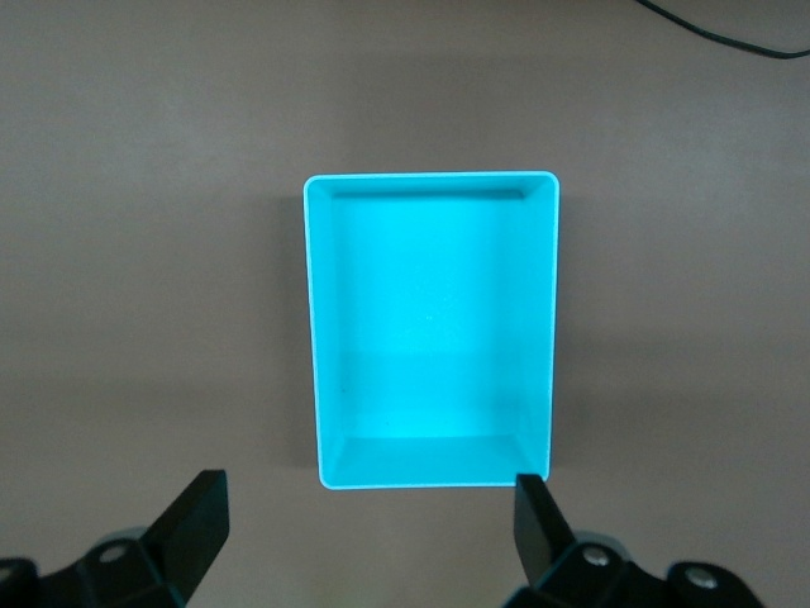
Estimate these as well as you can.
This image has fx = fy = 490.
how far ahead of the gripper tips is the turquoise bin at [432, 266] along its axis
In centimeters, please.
40.9 centimeters more.

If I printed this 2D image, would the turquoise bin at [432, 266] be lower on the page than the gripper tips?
No.

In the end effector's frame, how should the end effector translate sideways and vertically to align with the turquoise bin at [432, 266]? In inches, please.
It's 1.7 inches right and 2.3 inches up.

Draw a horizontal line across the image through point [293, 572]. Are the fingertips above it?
Yes.

